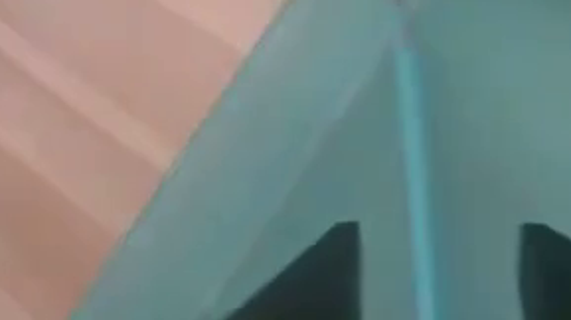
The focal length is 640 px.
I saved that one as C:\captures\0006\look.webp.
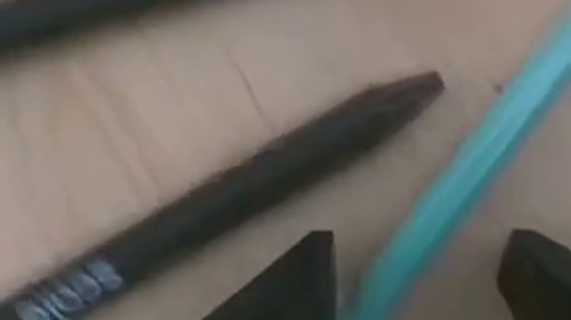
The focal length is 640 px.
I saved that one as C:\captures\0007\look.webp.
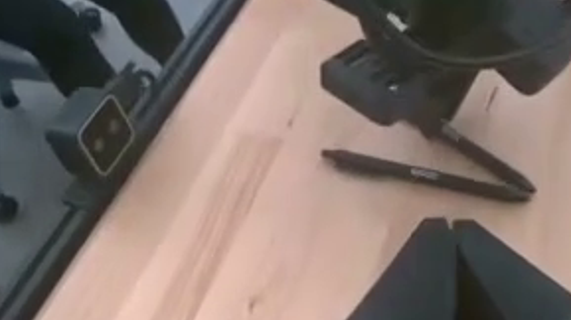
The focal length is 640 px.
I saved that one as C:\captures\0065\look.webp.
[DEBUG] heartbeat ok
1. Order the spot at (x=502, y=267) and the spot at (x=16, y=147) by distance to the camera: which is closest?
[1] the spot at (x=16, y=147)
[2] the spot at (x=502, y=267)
[2]
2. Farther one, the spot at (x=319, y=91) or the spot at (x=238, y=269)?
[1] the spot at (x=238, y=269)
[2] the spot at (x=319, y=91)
[2]
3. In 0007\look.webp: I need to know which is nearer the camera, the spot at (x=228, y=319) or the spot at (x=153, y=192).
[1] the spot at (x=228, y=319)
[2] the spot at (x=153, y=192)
[1]
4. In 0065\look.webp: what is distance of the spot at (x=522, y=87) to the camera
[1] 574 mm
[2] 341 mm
[2]
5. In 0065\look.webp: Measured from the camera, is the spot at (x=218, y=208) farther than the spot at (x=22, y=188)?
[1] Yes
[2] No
[2]
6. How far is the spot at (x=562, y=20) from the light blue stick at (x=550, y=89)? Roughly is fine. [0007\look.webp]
11 mm
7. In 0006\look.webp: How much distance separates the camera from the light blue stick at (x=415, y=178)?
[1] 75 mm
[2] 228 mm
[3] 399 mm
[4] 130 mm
[2]
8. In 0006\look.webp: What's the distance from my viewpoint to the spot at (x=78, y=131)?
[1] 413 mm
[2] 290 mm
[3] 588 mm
[2]
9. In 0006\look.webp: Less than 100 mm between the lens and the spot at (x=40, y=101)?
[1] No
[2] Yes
[1]
